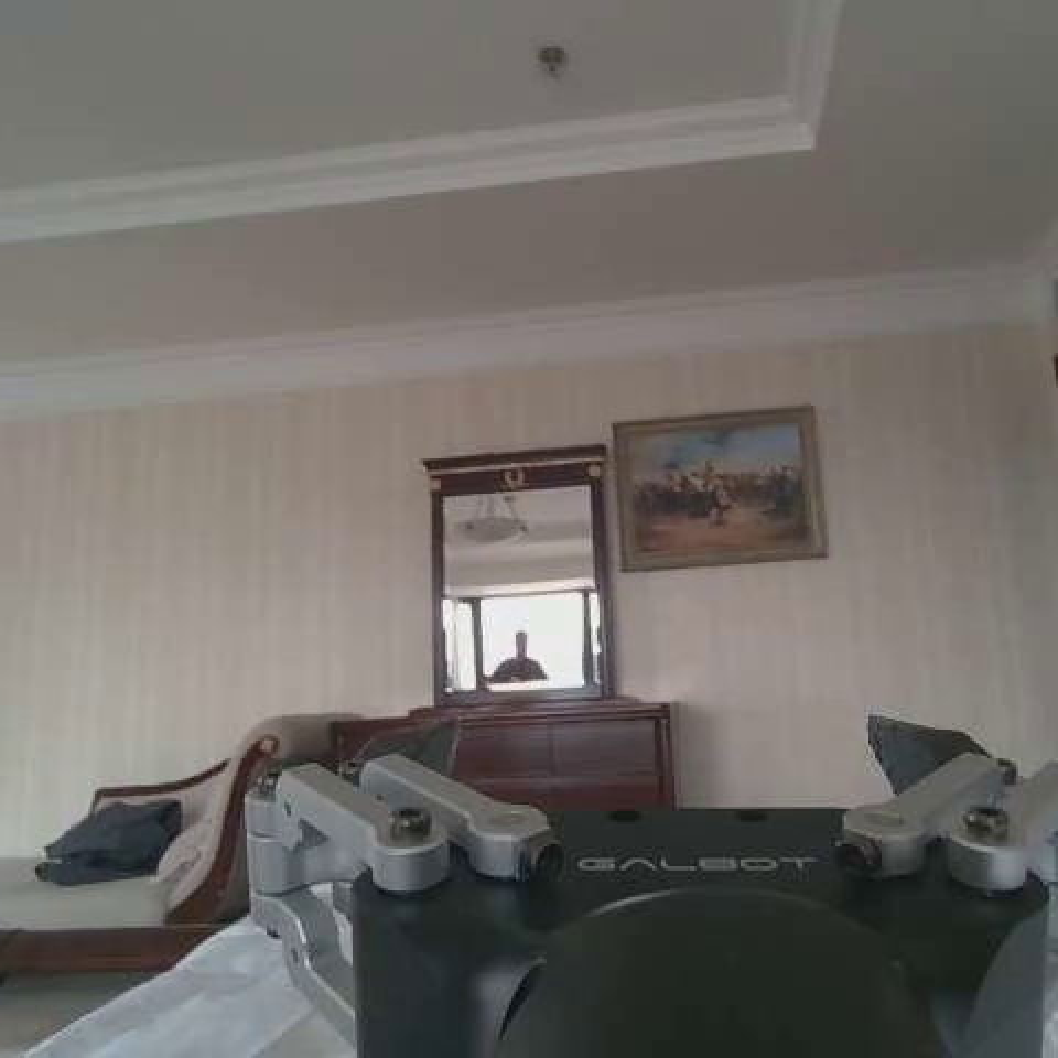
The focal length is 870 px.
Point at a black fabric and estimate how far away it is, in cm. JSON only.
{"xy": [122, 838], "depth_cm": 285.0}
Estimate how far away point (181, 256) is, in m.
2.97
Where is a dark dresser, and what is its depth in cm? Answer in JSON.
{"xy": [549, 754], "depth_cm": 285.4}
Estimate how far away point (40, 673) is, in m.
3.58
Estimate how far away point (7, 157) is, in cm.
252.5
